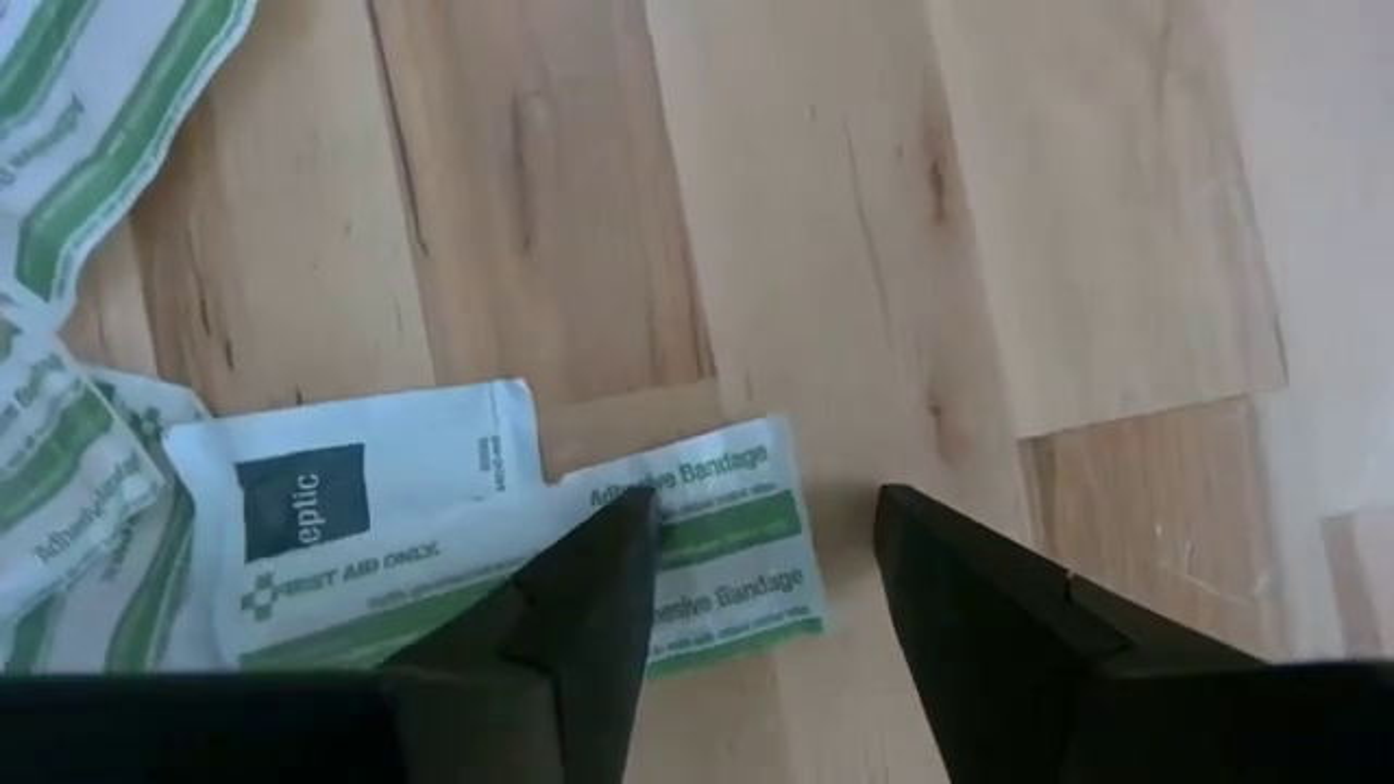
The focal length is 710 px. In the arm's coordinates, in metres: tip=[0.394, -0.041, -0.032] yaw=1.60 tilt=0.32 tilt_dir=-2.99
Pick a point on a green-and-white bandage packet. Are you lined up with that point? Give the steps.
Green-and-white bandage packet: at (702, 541)
Going straight down, the gripper lands at: (778, 513)
Offset right in the image ~ -0.011 m
Offset up in the image ~ -0.003 m
Image right, in the arm's axes = (cos(yaw), sin(yaw)) = (cos(1.60), sin(1.60)) = (-0.029, 1.000)
Image up, in the arm's axes = (-sin(yaw), cos(yaw)) = (-1.000, -0.029)
Move = offset right * image right + offset up * image up = -0.011 * (-0.029, 1.000) + (-0.003) * (-1.000, -0.029) = (0.003, -0.011) m
Goal = tip + move = (0.394, -0.041) + (0.003, -0.011) = (0.397, -0.052) m
Length of the move = sqrt(0.003**2 + (-0.011)**2) = 0.011 m
Lined up (within 0.02 m)? 0.011 < 0.02, so yes
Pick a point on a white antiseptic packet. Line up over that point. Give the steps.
White antiseptic packet: at (358, 512)
Going straight down, the gripper lands at: (778, 513)
Offset right in the image ~ -0.059 m
Offset up in the image ~ 0.002 m
Image right, in the arm's axes = (cos(yaw), sin(yaw)) = (cos(1.60), sin(1.60)) = (-0.029, 1.000)
Image up, in the arm's axes = (-sin(yaw), cos(yaw)) = (-1.000, -0.029)
Move = offset right * image right + offset up * image up = -0.059 * (-0.029, 1.000) + 0.002 * (-1.000, -0.029) = (0.000, -0.059) m
Goal = tip + move = (0.394, -0.041) + (0.000, -0.059) = (0.394, -0.100) m
Length of the move = sqrt(0.000**2 + (-0.059)**2) = 0.059 m
Lined up already (within 0.02 m)? 0.059 >= 0.02, so no
